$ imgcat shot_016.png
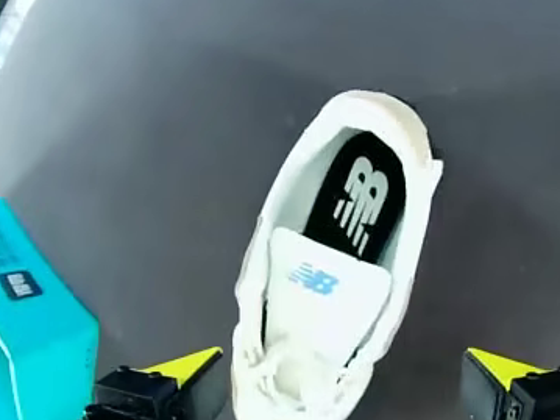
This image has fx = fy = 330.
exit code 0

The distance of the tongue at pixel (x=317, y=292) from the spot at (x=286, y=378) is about 0.062 m.
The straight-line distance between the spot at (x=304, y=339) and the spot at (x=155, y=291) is 0.203 m.
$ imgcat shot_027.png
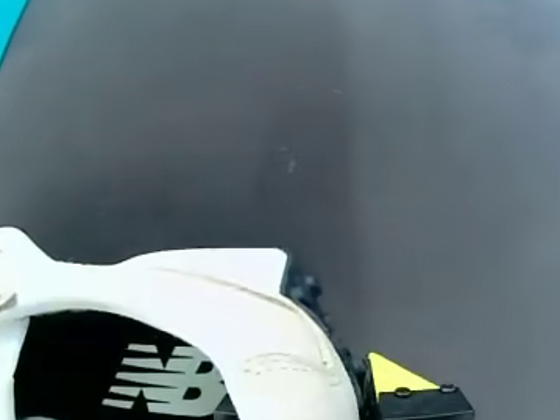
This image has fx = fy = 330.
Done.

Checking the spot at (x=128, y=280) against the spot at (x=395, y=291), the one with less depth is the spot at (x=128, y=280).
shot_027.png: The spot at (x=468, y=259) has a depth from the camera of 0.198 m.
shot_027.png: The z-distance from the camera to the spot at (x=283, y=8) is 0.220 m.
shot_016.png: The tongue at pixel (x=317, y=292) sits 0.168 m from the camera.
